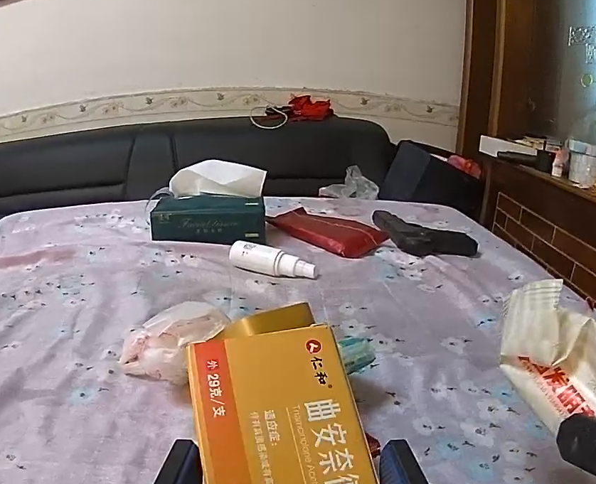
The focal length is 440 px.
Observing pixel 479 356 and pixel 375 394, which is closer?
pixel 375 394

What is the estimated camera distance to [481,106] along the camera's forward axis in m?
1.524

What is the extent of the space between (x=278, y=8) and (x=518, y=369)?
183.8 cm

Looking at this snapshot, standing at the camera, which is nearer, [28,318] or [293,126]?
[28,318]

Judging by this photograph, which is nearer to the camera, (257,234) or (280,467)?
(280,467)

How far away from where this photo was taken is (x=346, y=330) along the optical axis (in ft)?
1.178

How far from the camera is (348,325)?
36.8cm

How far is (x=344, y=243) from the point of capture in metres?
0.536

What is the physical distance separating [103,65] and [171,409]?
5.914ft

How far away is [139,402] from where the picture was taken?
0.842 feet

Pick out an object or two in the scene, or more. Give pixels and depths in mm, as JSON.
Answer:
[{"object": "bag", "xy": [171, 348], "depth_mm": 240}]

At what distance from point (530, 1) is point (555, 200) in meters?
0.808

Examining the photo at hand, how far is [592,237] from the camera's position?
0.832 metres

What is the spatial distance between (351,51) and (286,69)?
0.933 ft

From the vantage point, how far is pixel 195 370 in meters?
0.116

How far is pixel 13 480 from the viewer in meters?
0.179

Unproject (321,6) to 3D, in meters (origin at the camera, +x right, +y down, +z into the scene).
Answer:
(0.101, -1.020, 1.674)

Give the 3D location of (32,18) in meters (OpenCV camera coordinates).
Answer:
(-1.138, -1.072, 1.506)
